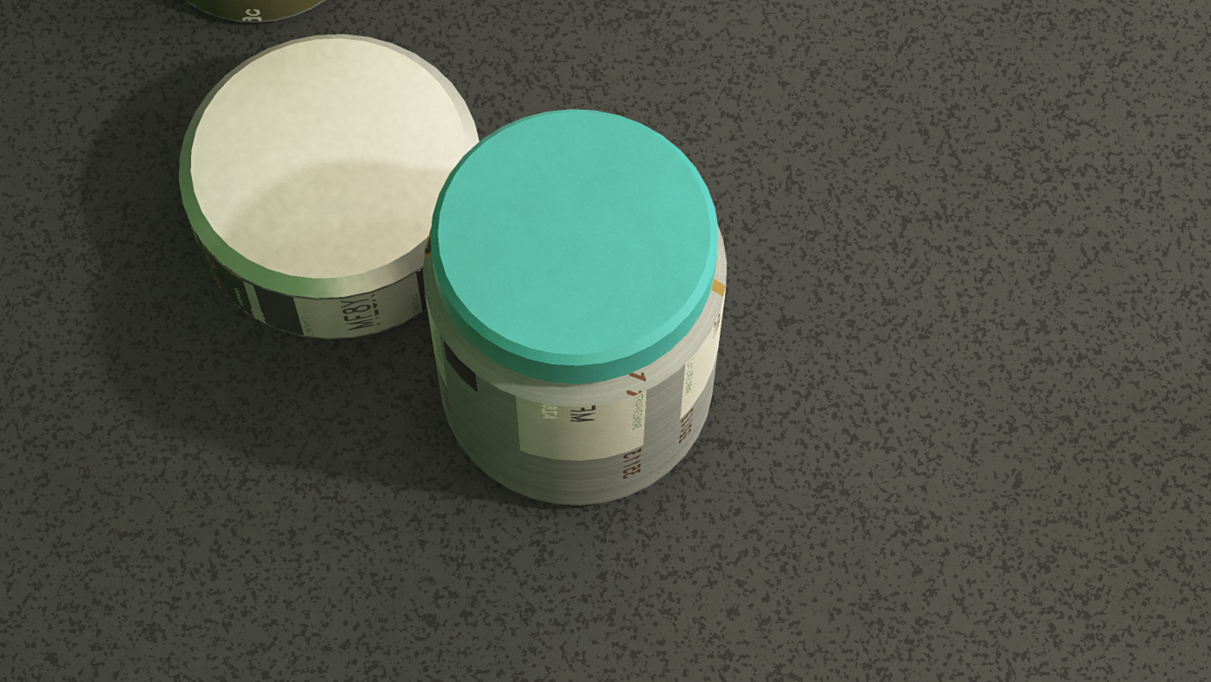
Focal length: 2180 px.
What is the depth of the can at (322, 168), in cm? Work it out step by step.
Real span ~ 8.7 cm
Endpoints: (273, 327), (363, 36)
Span in the image = sqrt((363 - 273)**2 + (327 - 36)**2) = 305 px
Depth = focal length * real span / span in the image = 2180 * 8.7 / 305 = 62.2 cm
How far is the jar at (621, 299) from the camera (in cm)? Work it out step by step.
Real span ~ 7.5 cm
Endpoints: (431, 329), (725, 283)
Span in the image = sqrt((725 - 431)**2 + (329 - 283)**2) = 298 px
Depth = focal length * real span / span in the image = 2180 * 7.5 / 298 = 54.9 cm
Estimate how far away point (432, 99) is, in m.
0.620
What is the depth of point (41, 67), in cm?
66.4
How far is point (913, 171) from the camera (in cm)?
65.1
